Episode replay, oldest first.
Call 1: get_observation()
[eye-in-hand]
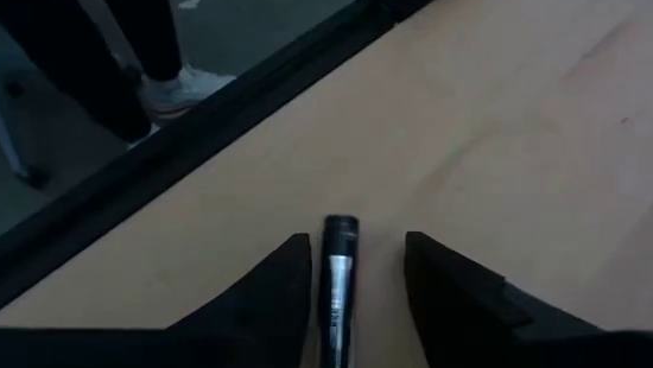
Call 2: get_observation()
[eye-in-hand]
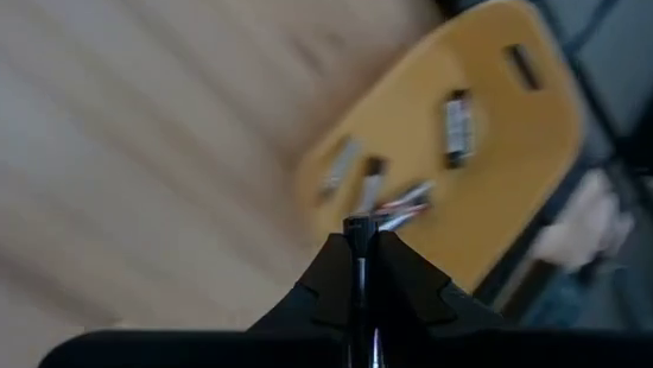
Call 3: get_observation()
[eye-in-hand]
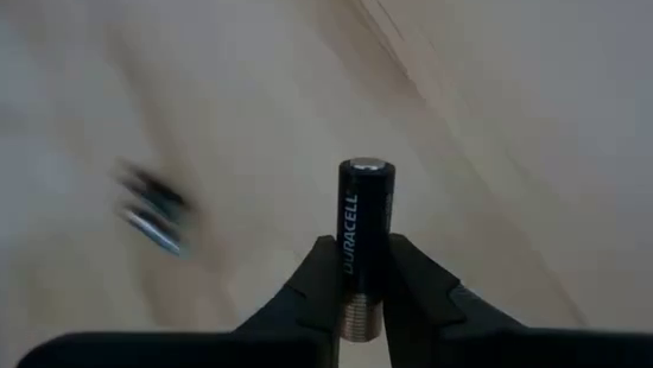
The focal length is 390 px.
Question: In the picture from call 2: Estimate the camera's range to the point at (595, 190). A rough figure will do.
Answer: approx. 322 millimeters

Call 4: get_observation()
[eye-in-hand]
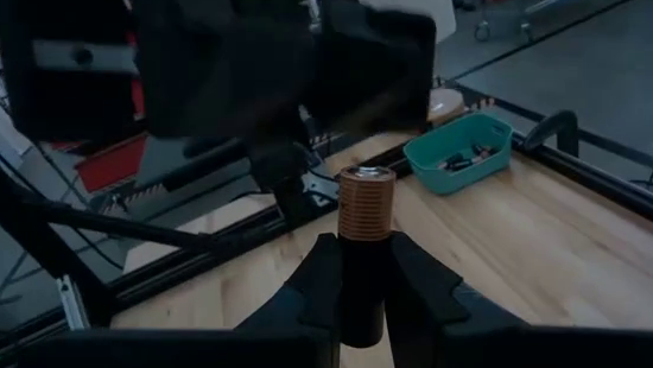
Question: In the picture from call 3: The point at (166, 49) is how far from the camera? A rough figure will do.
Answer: approx. 227 millimeters

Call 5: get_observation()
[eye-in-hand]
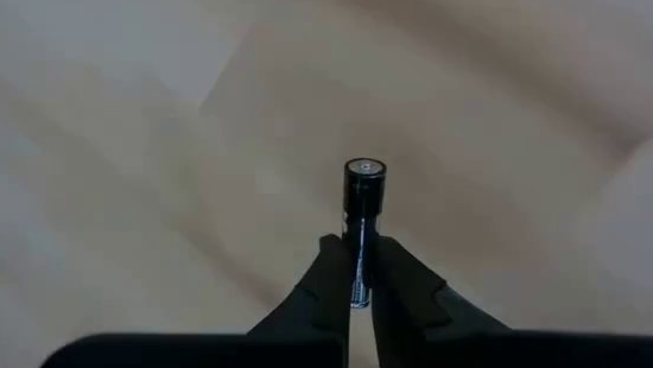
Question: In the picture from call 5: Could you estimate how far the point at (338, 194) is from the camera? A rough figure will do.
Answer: approx. 159 millimeters

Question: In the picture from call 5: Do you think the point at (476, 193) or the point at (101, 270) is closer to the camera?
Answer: the point at (476, 193)

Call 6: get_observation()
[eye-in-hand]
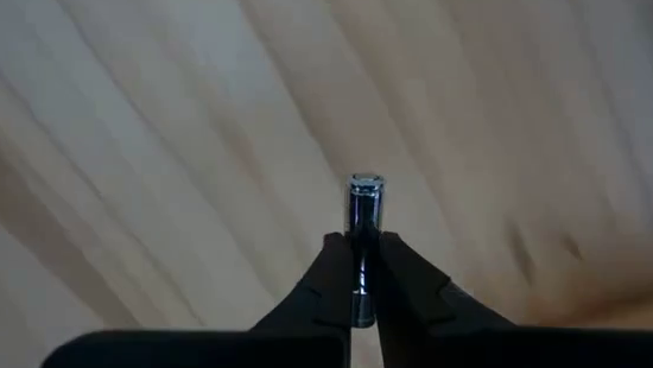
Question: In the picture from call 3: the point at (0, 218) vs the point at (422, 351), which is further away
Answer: the point at (0, 218)

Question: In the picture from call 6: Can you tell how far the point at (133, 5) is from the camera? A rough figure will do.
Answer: approx. 132 millimeters

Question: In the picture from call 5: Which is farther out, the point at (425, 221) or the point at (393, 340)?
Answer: the point at (425, 221)

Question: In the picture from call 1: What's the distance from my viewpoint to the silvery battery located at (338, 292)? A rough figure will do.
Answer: approx. 90 millimeters

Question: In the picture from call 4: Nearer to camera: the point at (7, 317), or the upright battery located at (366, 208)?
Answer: the upright battery located at (366, 208)

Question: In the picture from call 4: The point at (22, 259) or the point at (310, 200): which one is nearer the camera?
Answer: the point at (310, 200)

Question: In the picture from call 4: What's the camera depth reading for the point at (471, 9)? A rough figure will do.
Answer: approx. 3786 millimeters

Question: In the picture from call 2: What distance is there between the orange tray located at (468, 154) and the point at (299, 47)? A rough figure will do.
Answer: approx. 127 millimeters

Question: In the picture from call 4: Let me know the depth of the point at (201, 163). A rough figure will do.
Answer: approx. 896 millimeters

